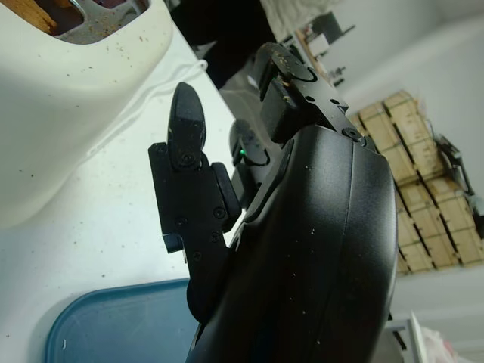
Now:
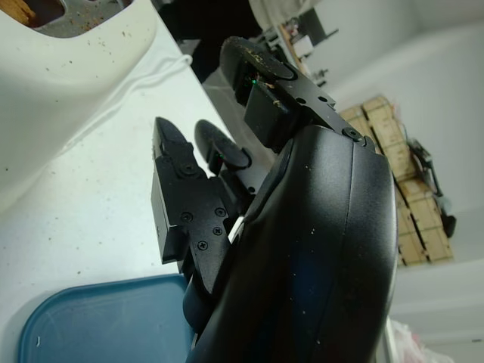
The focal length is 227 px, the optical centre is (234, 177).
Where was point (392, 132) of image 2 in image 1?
[417, 129]
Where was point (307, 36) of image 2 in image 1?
[322, 35]
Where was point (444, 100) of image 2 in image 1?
[471, 93]
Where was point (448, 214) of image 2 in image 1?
[480, 214]
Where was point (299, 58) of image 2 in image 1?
[315, 57]
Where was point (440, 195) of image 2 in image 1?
[471, 194]
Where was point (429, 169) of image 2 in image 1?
[459, 166]
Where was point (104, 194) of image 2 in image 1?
[126, 199]
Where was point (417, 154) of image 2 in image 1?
[445, 151]
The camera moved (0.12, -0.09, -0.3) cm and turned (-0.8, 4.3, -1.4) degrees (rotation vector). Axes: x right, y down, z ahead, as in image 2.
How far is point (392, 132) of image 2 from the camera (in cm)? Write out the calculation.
Same point in image 1: (417, 129)
Lens distortion: small
Without the rotation = (417, 129) rotated by (0.8, -4.3, 1.4) degrees = (392, 132)
Shift in x = 392 − 392 = 0 px, too small to triangulate
Depth by eye ≈ 260.7 cm
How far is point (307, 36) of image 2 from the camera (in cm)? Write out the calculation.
Same point in image 1: (322, 35)
Lens distortion: small
Without the rotation = (322, 35) rotated by (0.8, -4.3, 1.4) degrees = (307, 36)
Shift in x = 307 − 307 = 0 px, too small to triangulate
Depth by eye ≈ 306.1 cm
